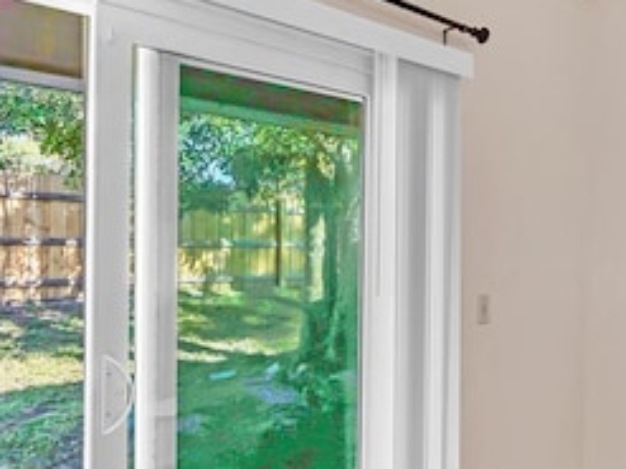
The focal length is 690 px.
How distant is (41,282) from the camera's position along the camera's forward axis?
204cm

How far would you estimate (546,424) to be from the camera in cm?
274

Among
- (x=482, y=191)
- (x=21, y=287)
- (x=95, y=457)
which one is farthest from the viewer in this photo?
(x=482, y=191)

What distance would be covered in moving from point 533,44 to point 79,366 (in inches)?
78.6

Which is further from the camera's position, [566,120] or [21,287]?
[566,120]

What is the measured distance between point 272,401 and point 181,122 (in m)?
0.83

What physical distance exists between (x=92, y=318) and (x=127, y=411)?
249mm

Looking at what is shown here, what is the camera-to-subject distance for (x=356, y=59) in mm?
2132

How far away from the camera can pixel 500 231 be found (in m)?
2.54

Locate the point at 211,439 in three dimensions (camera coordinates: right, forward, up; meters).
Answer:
(-0.26, 1.92, -0.55)

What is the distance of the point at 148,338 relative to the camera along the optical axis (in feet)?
5.89

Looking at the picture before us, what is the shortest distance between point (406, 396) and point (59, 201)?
1.17 meters

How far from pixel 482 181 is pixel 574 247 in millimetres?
667

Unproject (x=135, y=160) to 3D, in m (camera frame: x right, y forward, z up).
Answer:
(-0.42, 1.76, 0.18)

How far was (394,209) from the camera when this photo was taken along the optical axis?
215cm

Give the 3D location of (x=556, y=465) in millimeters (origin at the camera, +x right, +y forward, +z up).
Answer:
(1038, 2788, -978)

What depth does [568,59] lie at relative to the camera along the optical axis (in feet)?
9.20

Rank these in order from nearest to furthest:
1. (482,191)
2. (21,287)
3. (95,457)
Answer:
(95,457), (21,287), (482,191)

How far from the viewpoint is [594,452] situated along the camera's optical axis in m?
2.86

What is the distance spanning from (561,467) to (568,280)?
80cm

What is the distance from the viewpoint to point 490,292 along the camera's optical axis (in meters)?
2.52
